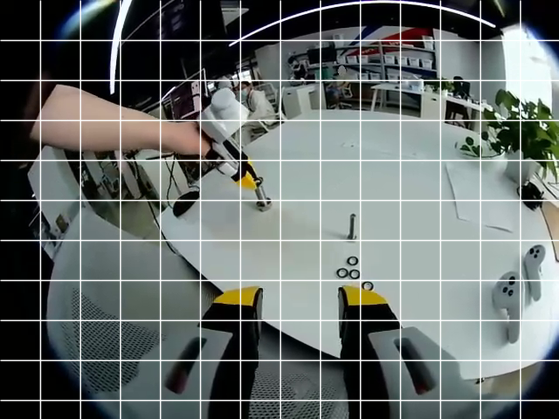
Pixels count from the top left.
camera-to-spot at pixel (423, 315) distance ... 18.0 cm
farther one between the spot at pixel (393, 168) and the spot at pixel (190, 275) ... the spot at pixel (393, 168)
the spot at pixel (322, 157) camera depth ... 57.6 cm
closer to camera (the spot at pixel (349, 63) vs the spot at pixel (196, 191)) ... the spot at pixel (196, 191)
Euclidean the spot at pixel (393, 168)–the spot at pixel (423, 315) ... 40.0 cm
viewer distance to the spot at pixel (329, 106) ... 409.9 cm
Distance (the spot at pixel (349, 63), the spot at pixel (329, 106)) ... 211.6 cm
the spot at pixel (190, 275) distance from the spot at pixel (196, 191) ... 32.5 cm
